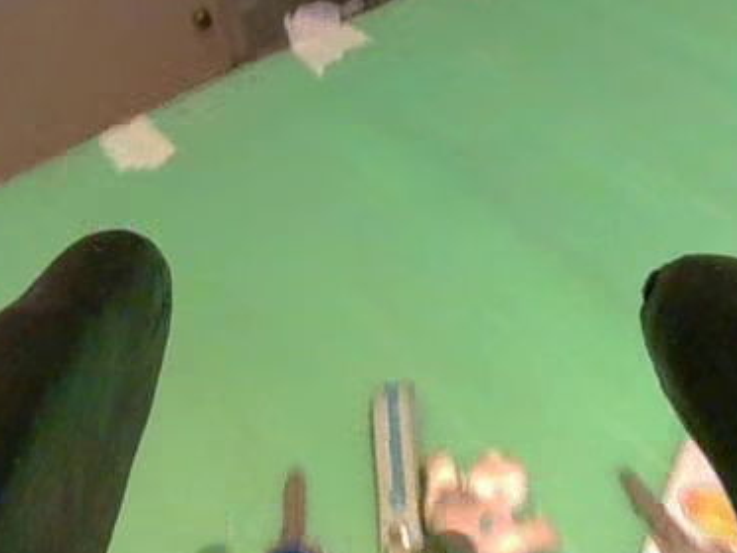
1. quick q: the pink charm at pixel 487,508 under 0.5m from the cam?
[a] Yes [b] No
[a]
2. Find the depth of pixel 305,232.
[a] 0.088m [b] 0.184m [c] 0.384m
[c]
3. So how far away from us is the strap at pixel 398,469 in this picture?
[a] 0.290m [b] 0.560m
[a]
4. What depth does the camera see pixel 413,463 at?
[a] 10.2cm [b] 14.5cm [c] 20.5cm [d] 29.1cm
[d]
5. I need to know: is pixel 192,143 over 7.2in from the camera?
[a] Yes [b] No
[a]
